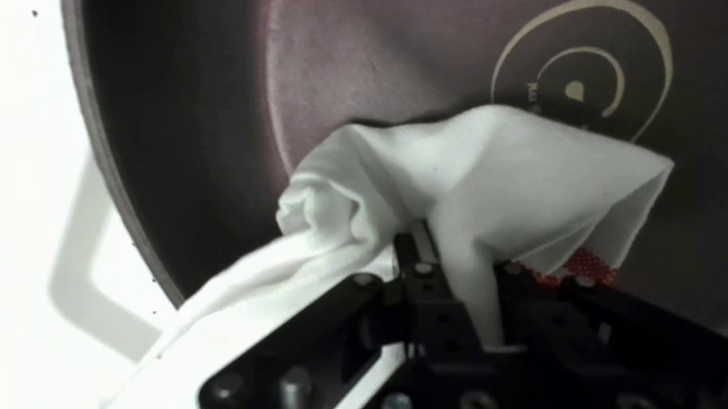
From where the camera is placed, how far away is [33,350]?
285 mm

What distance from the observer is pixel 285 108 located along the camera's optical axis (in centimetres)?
18.7

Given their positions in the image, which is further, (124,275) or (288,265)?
(124,275)

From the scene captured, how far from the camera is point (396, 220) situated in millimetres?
161

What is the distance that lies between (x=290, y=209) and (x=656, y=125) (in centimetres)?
14.6

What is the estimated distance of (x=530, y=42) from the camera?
158 millimetres

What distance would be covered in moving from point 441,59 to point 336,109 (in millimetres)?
49

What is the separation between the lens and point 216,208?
0.590 ft

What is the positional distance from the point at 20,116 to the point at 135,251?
0.088 metres

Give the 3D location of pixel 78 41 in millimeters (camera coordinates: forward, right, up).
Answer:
(134, -92, 53)

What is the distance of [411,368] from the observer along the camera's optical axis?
9.2 cm

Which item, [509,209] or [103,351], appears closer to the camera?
[509,209]

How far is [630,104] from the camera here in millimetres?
161

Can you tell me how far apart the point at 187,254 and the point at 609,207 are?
158 millimetres

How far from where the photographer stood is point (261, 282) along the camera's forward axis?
6.07 inches

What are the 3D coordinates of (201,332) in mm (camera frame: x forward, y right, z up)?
(143, -56, -43)

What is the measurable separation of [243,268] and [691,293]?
184 millimetres

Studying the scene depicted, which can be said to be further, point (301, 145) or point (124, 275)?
point (124, 275)

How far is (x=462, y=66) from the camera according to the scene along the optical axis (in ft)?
0.549

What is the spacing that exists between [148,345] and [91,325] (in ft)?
0.135

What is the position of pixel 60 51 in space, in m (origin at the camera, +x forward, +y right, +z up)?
(0.194, -0.141, 0.072)

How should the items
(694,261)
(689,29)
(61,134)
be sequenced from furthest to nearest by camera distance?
(61,134) → (694,261) → (689,29)

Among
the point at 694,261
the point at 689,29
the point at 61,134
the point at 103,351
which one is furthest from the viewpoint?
the point at 103,351
